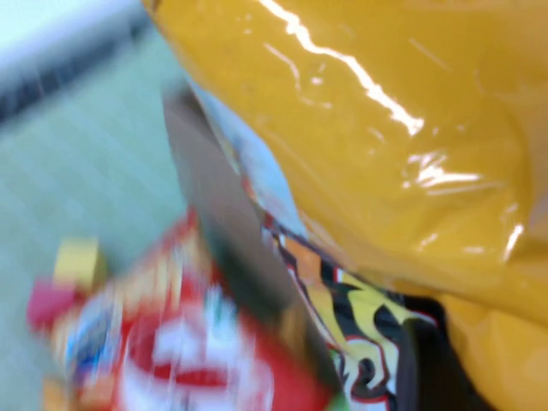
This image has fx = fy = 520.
Comparing point column 61, row 31 and point column 323, row 392, the more distant object is point column 61, row 31.
Point column 118, row 383 sits 0.378 m from the camera.
The front-to-back separation from point column 108, row 291 back to point column 237, row 274 is 0.075 m.
Taking depth into account, point column 237, row 274 and point column 211, row 307 are 0.098 m apart.
From the viewpoint of this photo, point column 211, row 307 is 0.405 m away.
Point column 143, row 117 lies at roughly 0.616 m from the camera.
